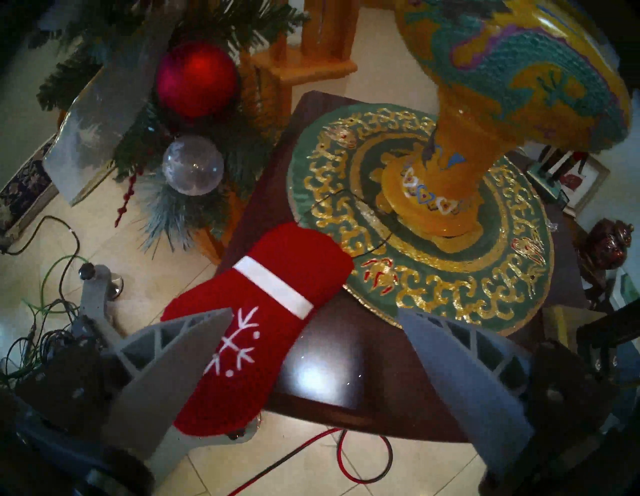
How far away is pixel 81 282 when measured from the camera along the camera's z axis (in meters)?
0.78

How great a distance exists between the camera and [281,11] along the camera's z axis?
0.19 m

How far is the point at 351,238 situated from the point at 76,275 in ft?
3.75

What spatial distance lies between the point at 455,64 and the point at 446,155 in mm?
81

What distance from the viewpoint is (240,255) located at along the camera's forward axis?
16.5 cm

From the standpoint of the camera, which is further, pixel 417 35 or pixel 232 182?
pixel 232 182

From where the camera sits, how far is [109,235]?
88.8cm

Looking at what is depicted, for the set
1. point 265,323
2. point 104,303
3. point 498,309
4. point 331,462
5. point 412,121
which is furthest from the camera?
point 104,303

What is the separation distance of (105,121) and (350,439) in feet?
2.90

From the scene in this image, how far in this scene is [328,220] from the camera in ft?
0.58

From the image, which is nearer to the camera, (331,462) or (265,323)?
(265,323)

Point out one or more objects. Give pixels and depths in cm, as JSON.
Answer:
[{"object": "round green mat", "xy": [450, 269], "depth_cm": 17.1}]

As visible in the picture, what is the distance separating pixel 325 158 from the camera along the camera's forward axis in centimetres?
21.0

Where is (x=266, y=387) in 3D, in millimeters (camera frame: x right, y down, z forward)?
(-24, 69, 112)

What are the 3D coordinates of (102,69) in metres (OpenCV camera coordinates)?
(-0.159, -0.131, 0.136)

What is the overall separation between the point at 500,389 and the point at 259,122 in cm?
30.9

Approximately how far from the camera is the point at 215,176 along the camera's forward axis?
32.0 cm

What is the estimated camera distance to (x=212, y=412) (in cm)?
10.3
